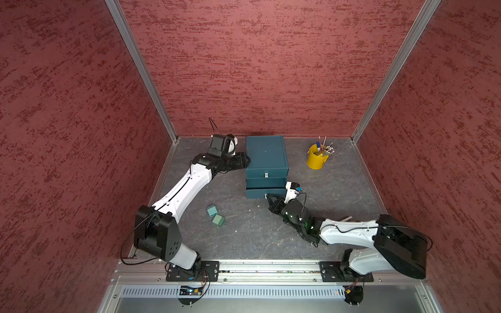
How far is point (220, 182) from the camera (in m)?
1.021
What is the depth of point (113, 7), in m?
0.716
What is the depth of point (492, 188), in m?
0.542
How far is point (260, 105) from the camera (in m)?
1.081
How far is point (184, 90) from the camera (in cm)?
100.8
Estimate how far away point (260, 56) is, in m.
0.866
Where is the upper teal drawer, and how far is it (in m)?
(256, 173), 0.828 m
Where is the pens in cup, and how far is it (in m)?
(325, 150), 0.949 m
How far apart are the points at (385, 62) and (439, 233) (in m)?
0.755
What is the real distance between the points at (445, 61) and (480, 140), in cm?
31.2
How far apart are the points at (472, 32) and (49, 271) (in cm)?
143.1
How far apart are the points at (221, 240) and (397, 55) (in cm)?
115.5
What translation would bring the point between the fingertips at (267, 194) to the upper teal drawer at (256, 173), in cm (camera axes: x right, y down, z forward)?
-5.0, -9.4, 0.2
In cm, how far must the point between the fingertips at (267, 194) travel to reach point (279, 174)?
10.5
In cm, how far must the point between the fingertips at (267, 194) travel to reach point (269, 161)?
14.7
